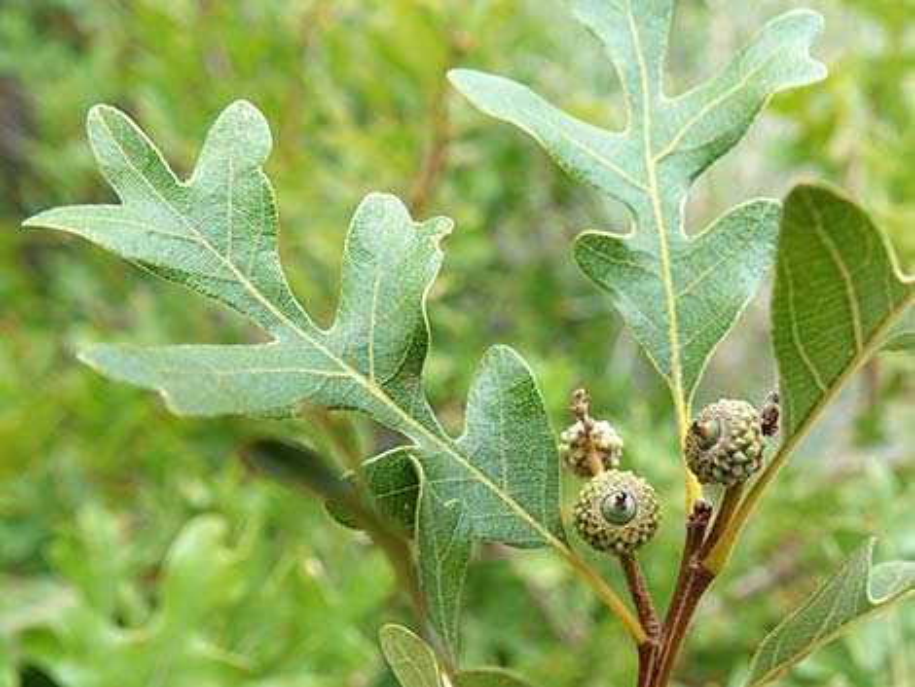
the green acorn seen at (725,442) physical width (inches) = 0.5
the sunlit leaf seen at (308,355) span (inches) = 3.6
measured distance the sunlit leaf seen at (308,355) to the green acorn seen at (725,442) (inches) = 2.4
